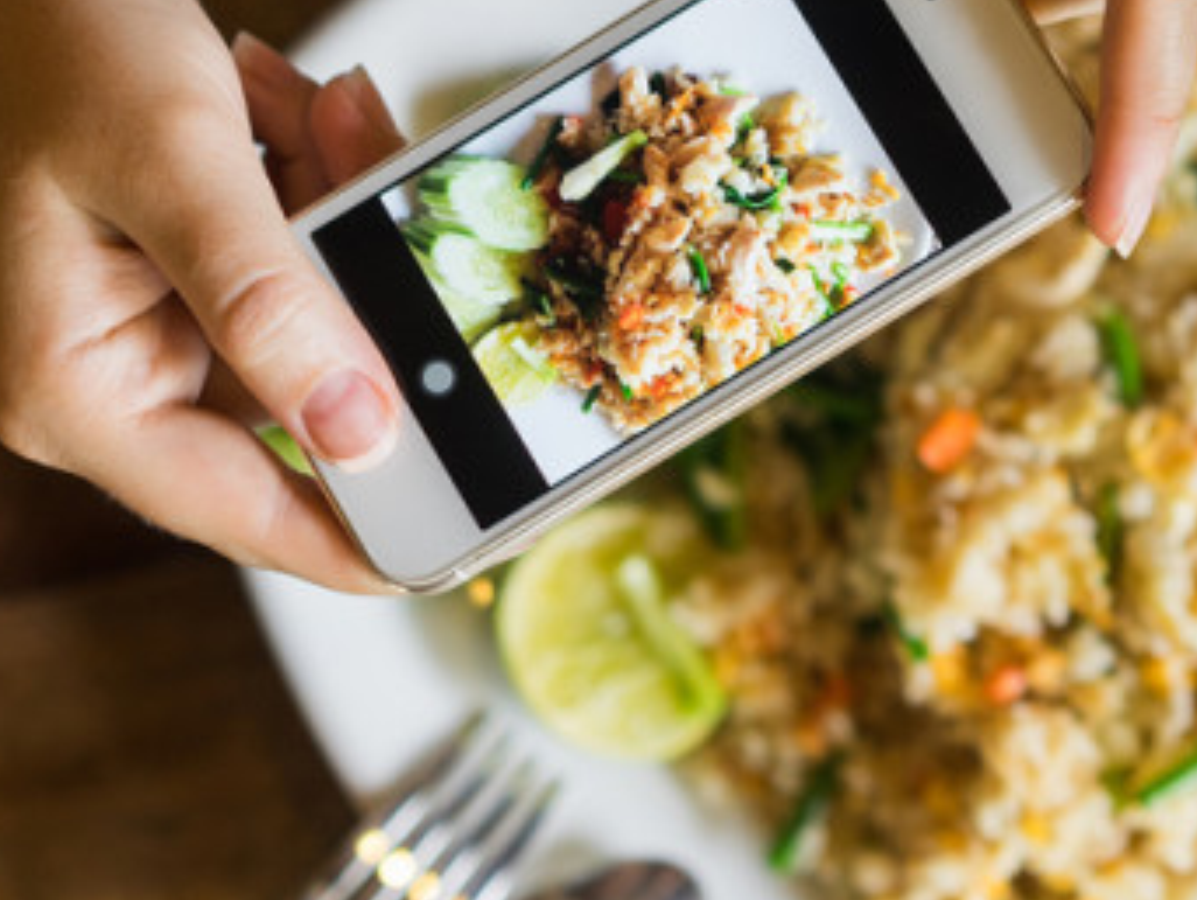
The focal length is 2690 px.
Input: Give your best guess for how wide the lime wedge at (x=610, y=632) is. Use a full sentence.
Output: Measured across, the lime wedge at (x=610, y=632) comes to 5.1 cm.
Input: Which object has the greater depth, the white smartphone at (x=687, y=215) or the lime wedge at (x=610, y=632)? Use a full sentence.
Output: Of the white smartphone at (x=687, y=215) and the lime wedge at (x=610, y=632), the camera is farther from the lime wedge.
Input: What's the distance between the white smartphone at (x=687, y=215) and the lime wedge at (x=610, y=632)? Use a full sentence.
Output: The direct distance between the white smartphone at (x=687, y=215) and the lime wedge at (x=610, y=632) works out to 14.9 cm.
